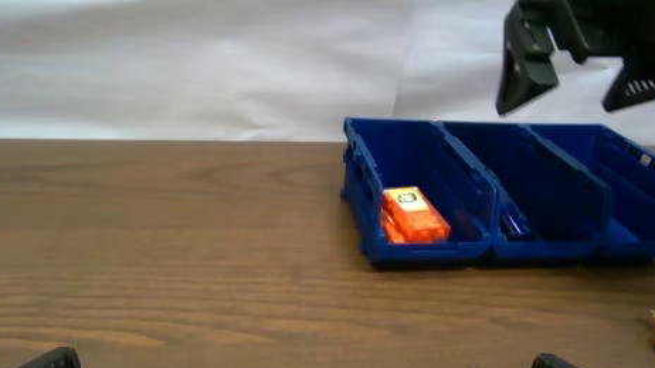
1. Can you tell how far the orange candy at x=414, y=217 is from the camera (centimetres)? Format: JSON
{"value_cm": 39.7}
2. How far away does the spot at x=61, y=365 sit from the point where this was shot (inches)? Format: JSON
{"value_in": 3.4}
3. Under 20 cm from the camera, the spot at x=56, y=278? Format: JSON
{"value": false}
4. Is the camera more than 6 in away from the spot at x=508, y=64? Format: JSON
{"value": true}
